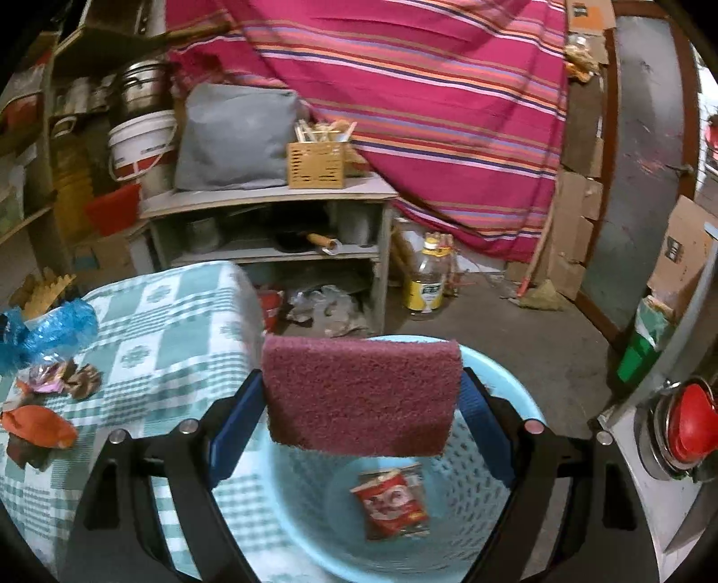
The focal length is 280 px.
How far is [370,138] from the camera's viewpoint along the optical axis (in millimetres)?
903

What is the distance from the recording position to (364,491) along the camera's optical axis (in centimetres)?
31.4

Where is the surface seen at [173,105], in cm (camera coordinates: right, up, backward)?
(-71.9, 72.9, -68.8)

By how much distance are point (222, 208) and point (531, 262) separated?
55.11 inches

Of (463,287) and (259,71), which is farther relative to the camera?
(463,287)

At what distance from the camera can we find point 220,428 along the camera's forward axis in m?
0.069

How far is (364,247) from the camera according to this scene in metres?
0.828

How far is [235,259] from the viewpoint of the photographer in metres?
0.797

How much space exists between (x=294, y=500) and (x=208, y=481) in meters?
0.154

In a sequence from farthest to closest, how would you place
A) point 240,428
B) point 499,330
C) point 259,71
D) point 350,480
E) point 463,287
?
1. point 463,287
2. point 499,330
3. point 259,71
4. point 350,480
5. point 240,428

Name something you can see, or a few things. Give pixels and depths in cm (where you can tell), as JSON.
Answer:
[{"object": "red snack packet", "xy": [391, 502], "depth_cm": 29.0}, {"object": "striped pink cloth", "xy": [426, 112], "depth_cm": 86.5}, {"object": "orange scrap", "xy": [41, 426]}, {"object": "light blue basket", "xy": [494, 377], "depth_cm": 25.6}, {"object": "blue plastic bag", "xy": [59, 328]}]

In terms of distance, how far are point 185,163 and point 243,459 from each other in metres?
0.965

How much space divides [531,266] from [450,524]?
1300mm

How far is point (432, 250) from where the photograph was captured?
0.996 metres

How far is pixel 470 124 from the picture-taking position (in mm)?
897

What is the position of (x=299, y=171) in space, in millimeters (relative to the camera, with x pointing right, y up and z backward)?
(-163, 330, -676)

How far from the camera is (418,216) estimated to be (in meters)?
1.143

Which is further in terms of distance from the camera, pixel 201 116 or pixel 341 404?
pixel 201 116
